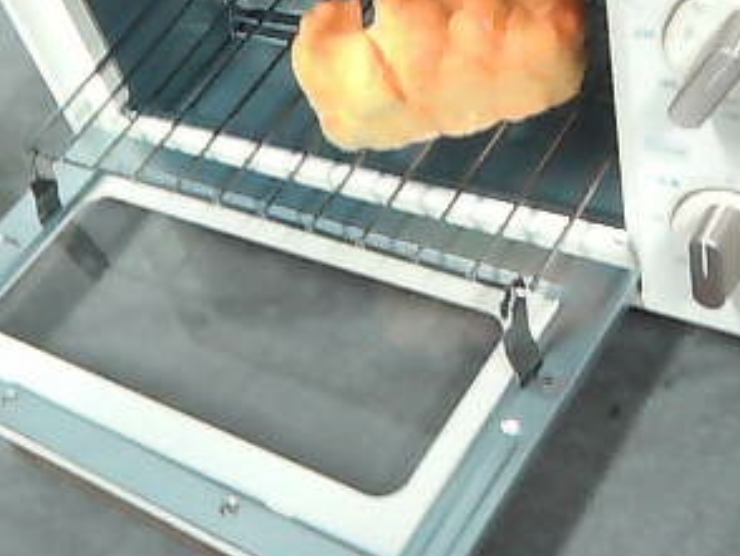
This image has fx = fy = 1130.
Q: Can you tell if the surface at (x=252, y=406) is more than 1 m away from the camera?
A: no
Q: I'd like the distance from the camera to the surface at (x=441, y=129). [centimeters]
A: approx. 44.0 cm
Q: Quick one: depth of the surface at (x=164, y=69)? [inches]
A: approx. 22.7 in
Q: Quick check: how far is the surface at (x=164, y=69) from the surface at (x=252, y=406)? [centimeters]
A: approx. 19.5 cm
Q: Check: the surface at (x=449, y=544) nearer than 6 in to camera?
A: no
